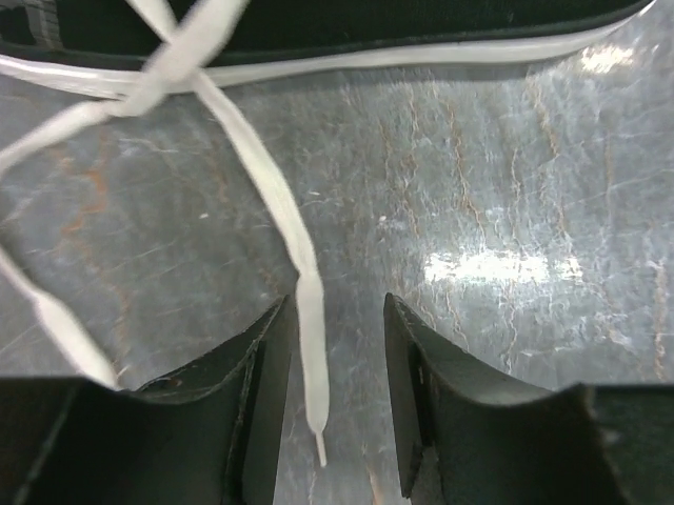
Tell me which of the surface at <129, 22> and the surface at <526, 325> is more distant from the lens.
a. the surface at <526, 325>
b. the surface at <129, 22>
Answer:
a
For this image, determine the depth of the surface at <574, 344>.
a. 3.5 inches
b. 6.5 inches
c. 1.9 inches
Answer:
b
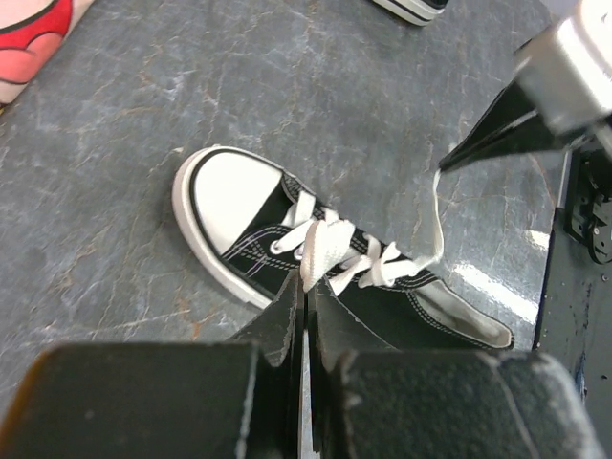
Tell me which of the surface at <178, 43> and the surface at <14, 58> is more distant from the lens.
a. the surface at <178, 43>
b. the surface at <14, 58>
Answer:
a
For this image, determine the depth of the surface at <576, 46>.
a. 1.7 inches
b. 5.6 inches
c. 3.7 inches
d. 2.5 inches
Answer:
b
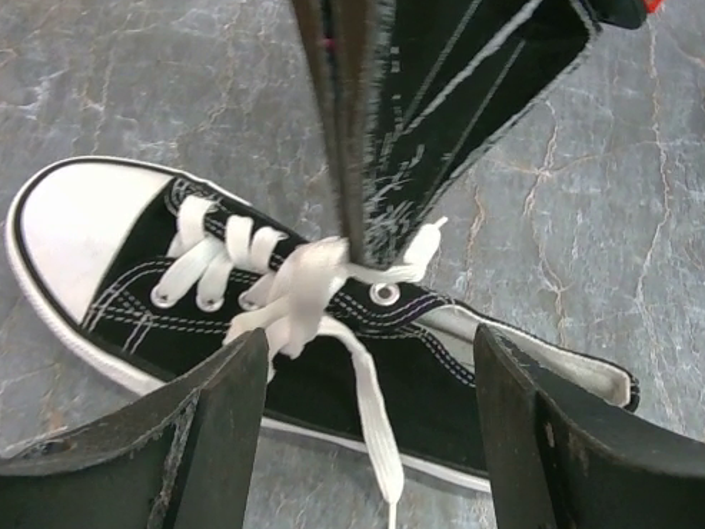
Tell me which of the surface at <639, 240> and the surface at <20, 259> is more distant from the lens.
a. the surface at <639, 240>
b. the surface at <20, 259>
Answer:
a
For this image, determine the depth of the surface at <232, 415>.
a. 4.4 inches
b. 2.5 inches
c. 1.5 inches
Answer:
a
